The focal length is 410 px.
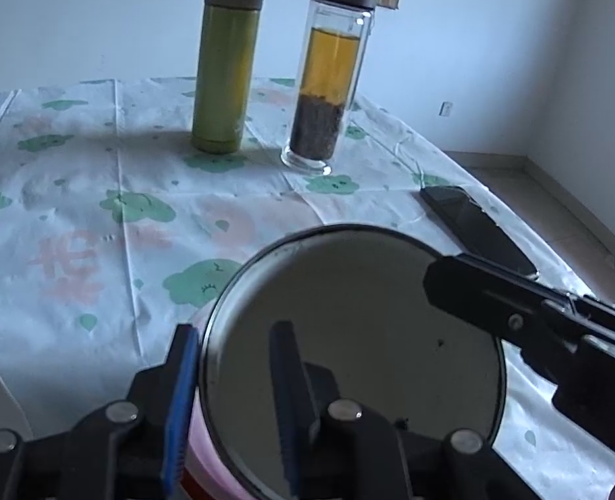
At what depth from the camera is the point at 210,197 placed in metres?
0.358

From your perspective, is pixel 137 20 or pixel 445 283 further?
pixel 137 20

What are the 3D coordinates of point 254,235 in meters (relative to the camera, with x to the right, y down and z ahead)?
(-0.044, -0.012, 0.332)

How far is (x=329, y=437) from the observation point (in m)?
0.077

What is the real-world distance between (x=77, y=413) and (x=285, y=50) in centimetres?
188.5

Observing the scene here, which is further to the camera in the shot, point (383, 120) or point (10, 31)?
point (10, 31)

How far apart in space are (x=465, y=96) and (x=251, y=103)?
7.446ft

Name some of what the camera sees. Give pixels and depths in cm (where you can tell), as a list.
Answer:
- glass tea bottle (330, 72)
- green flask (224, 67): 37.7 cm

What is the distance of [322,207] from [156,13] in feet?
4.928

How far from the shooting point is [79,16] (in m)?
1.233

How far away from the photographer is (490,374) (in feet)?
0.434

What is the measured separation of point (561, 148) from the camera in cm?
272.5

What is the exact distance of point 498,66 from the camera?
7.615 ft

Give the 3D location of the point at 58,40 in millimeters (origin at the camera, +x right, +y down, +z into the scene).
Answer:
(-989, -870, 1250)

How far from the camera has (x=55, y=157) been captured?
1.164ft

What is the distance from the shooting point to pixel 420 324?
0.500 ft

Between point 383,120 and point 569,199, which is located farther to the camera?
point 569,199

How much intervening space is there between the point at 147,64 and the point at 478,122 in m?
2.192
